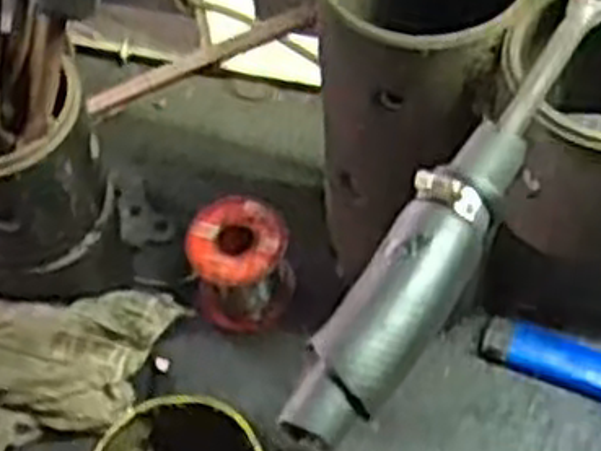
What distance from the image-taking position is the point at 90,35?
2.383 feet

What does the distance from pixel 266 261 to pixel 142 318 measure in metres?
0.072

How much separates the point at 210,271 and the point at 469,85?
0.637 ft

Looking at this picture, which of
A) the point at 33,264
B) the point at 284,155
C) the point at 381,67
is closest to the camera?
the point at 381,67

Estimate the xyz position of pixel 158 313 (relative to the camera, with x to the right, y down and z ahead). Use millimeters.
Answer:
(-76, 47, 603)

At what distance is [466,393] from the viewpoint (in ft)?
1.968

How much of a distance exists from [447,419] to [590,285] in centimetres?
10.8

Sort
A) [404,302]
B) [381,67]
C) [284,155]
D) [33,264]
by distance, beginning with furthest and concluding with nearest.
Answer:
[284,155]
[33,264]
[381,67]
[404,302]

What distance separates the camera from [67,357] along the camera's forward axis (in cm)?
57.9

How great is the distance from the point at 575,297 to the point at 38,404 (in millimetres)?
293

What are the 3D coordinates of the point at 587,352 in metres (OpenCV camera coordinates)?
(0.152, 0.067, 0.597)

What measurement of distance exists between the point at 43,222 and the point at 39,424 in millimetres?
120

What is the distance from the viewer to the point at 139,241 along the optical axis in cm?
66.6

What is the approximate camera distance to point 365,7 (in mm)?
511

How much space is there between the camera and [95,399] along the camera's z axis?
58.8 centimetres

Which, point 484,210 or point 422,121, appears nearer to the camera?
point 484,210

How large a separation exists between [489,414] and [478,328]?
0.049 metres

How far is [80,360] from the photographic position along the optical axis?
0.583 m

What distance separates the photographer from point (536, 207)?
441 millimetres

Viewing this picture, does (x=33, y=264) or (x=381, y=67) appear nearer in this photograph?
(x=381, y=67)

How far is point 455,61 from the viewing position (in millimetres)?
439

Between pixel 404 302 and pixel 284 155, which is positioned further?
pixel 284 155

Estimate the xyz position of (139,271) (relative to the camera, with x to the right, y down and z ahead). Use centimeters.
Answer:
(-9.5, 2.7, 66.3)
